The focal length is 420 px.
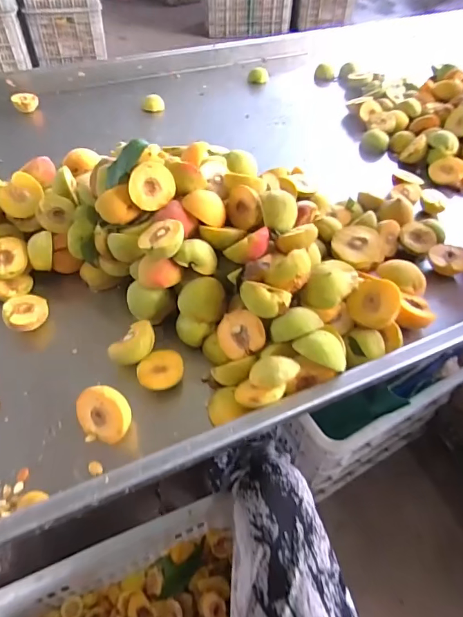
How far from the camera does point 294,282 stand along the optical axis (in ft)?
1.65

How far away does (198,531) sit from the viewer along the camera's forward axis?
1.946ft

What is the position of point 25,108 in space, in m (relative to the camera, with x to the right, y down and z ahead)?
(-0.495, -0.483, 1.013)

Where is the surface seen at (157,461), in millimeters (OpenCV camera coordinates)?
(-74, 152, 416)

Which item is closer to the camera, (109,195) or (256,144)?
(109,195)

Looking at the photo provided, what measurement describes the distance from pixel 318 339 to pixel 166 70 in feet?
3.45

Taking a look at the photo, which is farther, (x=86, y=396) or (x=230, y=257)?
(x=230, y=257)

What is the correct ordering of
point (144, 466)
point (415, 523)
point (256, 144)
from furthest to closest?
point (256, 144)
point (415, 523)
point (144, 466)

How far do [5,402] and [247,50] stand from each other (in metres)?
1.19

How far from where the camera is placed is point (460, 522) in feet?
2.59

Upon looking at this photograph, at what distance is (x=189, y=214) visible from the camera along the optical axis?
569mm

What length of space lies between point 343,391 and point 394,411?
0.21m

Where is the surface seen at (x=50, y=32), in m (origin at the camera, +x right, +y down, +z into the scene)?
(-0.884, -1.354, 2.057)

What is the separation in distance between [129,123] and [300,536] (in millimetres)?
979

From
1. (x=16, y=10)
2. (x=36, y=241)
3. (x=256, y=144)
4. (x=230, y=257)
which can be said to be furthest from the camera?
(x=16, y=10)

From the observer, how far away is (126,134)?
39.75 inches

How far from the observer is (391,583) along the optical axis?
73.3cm

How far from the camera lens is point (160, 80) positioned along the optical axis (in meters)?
1.18

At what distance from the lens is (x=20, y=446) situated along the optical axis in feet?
1.56

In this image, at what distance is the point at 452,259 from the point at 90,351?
56.5cm

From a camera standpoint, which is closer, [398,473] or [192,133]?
[398,473]

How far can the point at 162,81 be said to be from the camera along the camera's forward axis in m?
1.17

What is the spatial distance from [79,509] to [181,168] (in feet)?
1.39
